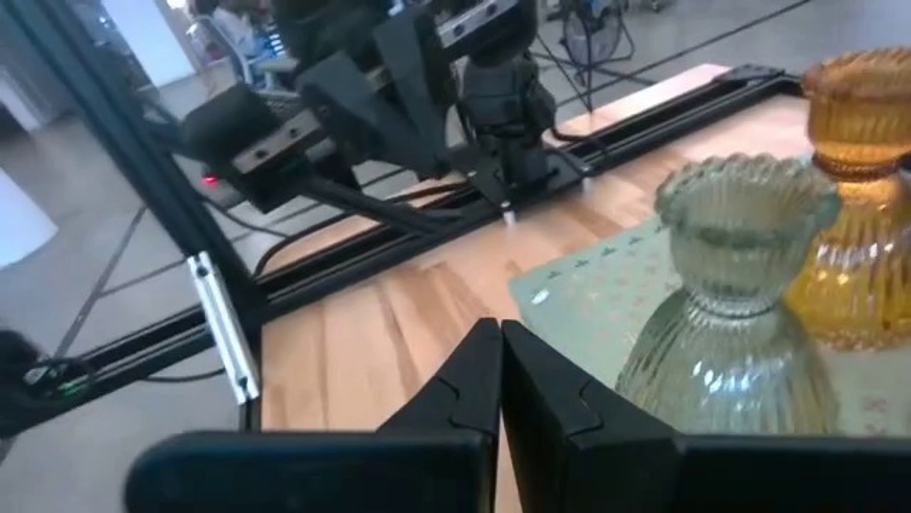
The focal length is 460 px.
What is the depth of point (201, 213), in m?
0.44
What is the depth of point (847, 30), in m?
2.86
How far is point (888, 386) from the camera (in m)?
0.15
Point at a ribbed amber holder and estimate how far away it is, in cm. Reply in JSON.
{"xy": [849, 294], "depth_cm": 16.9}
